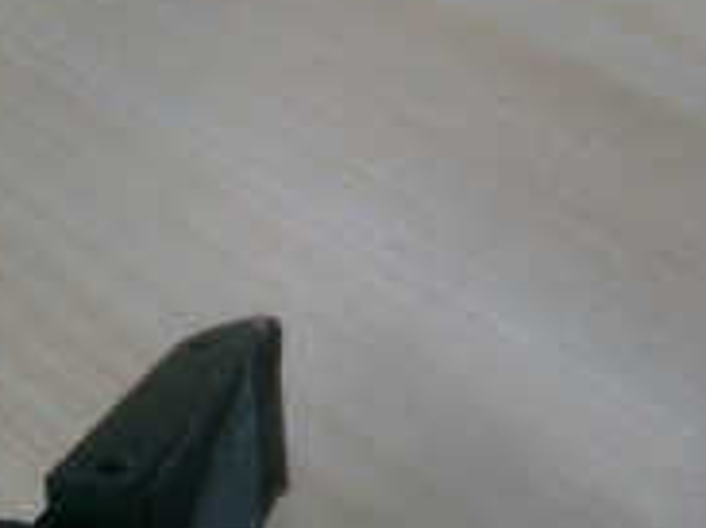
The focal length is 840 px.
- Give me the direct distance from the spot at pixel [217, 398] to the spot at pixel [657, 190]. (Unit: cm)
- Roughly 9.0 cm.
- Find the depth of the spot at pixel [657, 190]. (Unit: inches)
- Roughly 5.4 in.
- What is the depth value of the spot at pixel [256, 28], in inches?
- Roughly 6.9 in.
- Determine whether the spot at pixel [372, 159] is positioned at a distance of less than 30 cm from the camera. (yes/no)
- Yes.
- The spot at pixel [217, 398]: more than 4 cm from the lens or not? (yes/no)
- Yes.
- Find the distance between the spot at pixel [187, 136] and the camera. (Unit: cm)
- Roughly 16.5 cm.
